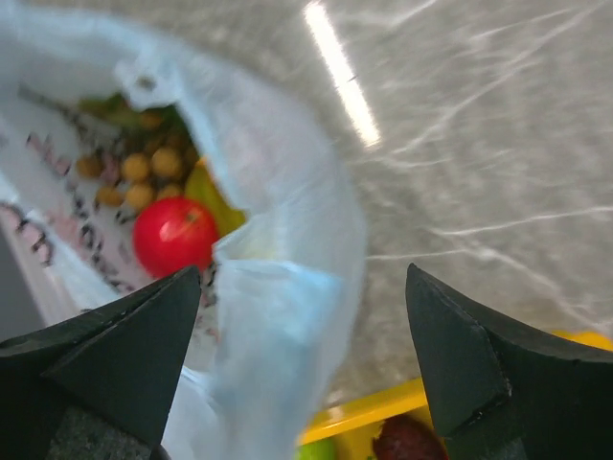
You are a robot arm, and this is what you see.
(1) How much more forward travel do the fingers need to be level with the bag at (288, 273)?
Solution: About 3.3 cm.
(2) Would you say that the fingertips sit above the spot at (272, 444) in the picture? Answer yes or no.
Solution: Yes.
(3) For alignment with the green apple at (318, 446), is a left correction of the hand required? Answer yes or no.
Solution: No.
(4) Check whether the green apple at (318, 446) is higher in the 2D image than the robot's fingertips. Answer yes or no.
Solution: No.
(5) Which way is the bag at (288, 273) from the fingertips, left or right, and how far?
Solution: Left 0.9 cm.
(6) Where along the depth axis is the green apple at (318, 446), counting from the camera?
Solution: About 39.7 cm.
